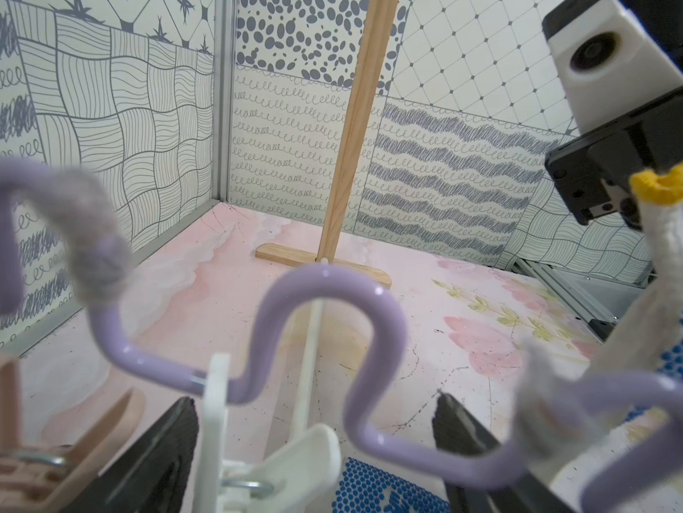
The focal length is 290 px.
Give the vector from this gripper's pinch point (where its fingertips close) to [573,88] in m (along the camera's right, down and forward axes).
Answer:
(0.153, -0.146, 0.095)

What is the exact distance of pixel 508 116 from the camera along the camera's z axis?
1.932 feet

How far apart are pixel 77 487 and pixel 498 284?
0.63 metres

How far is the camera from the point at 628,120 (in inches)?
7.93

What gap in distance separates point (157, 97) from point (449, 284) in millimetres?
554

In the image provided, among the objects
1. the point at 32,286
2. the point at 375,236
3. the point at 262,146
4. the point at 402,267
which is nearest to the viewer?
the point at 32,286

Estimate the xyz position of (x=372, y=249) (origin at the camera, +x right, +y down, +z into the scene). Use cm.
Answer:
(5.9, -1.5, 59.0)

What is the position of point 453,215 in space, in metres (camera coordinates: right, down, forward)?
(0.252, -0.088, 0.685)

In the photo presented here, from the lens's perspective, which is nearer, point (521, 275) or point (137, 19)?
point (137, 19)

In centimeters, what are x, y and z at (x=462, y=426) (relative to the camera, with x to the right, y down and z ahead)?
(3.2, 4.4, 8.3)

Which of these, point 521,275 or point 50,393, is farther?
point 521,275

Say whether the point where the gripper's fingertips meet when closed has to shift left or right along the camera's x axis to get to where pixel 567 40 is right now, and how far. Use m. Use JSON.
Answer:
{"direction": "right", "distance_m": 0.139}

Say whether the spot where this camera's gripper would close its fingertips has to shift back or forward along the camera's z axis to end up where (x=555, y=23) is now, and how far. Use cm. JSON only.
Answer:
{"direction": "forward", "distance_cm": 9.1}

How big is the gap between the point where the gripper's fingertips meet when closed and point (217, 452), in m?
0.03

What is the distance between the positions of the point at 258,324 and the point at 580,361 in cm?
52.6

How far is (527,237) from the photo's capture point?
0.70m

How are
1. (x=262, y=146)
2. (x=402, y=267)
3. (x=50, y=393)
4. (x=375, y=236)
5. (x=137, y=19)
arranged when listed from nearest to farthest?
(x=50, y=393), (x=137, y=19), (x=402, y=267), (x=262, y=146), (x=375, y=236)

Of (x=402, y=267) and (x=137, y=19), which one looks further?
(x=402, y=267)

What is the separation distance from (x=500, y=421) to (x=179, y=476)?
0.33 m

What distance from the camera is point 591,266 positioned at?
72.9cm

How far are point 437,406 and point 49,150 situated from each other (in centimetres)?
38.2

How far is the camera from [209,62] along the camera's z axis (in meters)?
0.52

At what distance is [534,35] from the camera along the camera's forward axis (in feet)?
1.74

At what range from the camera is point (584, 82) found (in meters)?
0.19

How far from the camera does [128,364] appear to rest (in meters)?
0.07

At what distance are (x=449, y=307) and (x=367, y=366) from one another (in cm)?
43.8

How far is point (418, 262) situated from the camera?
0.58 meters
